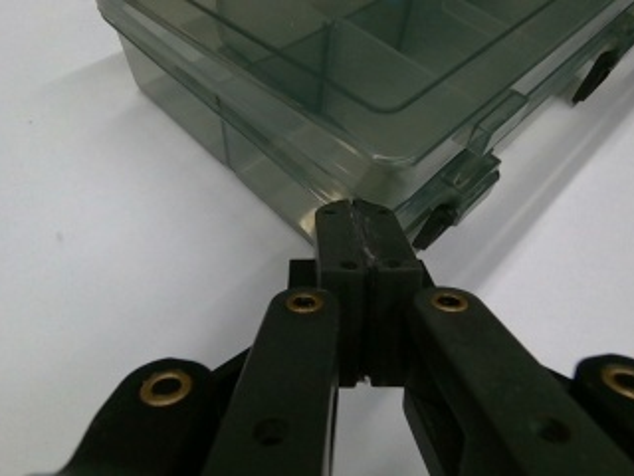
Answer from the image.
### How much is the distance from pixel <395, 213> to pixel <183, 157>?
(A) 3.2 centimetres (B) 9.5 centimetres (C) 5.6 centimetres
B

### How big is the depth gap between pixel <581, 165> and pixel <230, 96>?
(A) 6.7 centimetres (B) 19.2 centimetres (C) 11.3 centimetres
A

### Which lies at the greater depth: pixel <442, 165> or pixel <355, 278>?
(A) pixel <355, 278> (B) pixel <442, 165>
B

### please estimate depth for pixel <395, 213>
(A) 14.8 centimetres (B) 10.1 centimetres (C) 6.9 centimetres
B

